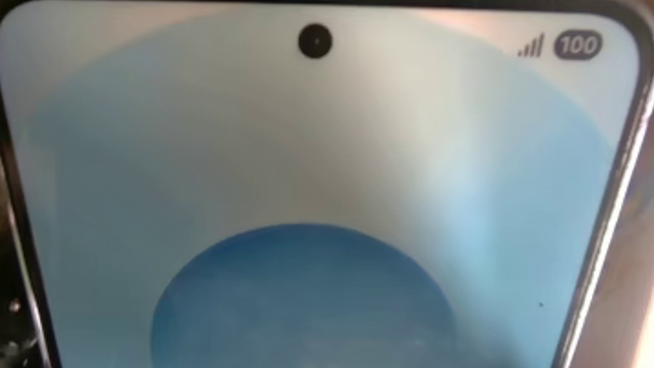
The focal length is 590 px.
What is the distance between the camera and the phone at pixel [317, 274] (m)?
0.071 meters
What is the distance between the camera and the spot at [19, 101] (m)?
0.062 meters
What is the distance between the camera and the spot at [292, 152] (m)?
0.065 meters
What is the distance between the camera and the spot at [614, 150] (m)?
0.066 meters
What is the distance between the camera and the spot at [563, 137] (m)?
0.065 meters
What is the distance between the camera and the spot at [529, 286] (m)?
0.072 meters
